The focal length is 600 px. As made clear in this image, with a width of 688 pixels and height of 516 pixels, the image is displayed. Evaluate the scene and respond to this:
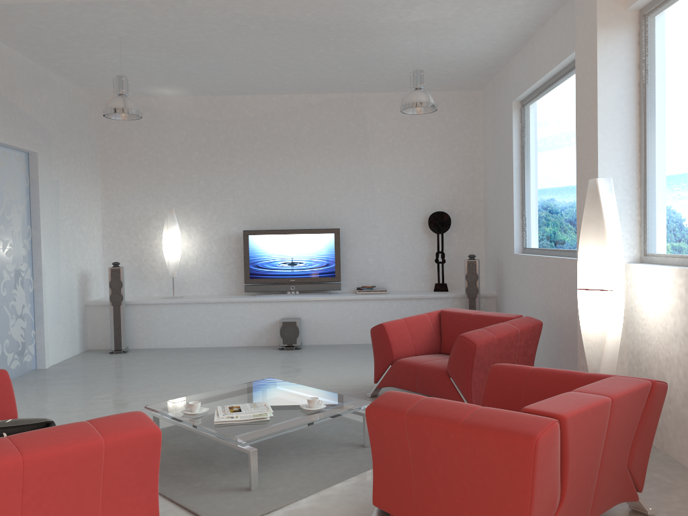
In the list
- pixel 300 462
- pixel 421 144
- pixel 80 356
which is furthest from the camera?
pixel 421 144

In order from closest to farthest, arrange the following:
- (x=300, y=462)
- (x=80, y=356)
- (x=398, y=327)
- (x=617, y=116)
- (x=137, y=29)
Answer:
(x=300, y=462), (x=617, y=116), (x=398, y=327), (x=137, y=29), (x=80, y=356)

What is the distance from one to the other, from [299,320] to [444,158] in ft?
10.2

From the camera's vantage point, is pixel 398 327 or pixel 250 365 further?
pixel 250 365

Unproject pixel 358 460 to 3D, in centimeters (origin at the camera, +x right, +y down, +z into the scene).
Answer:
(9, 129, 380)

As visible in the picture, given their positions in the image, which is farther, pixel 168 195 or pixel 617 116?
pixel 168 195

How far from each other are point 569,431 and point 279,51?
17.8ft

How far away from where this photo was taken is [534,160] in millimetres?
6691

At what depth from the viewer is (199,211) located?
8.57 meters

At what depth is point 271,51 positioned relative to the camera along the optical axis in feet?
21.5

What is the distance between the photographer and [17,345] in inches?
255

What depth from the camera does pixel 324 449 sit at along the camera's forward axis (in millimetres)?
4004

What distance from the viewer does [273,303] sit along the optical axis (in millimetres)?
8014

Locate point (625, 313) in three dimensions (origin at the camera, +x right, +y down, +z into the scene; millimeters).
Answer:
(2042, 402, 4317)

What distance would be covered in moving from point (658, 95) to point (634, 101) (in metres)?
0.22

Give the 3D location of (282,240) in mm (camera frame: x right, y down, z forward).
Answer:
(-862, -240, 8350)

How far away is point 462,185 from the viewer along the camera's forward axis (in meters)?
8.58

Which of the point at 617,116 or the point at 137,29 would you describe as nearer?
the point at 617,116

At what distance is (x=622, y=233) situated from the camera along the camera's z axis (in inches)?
169

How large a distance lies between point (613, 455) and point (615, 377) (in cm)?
38

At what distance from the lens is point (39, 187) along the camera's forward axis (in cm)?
678

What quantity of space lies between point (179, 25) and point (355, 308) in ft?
13.5

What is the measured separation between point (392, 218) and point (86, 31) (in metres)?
4.54
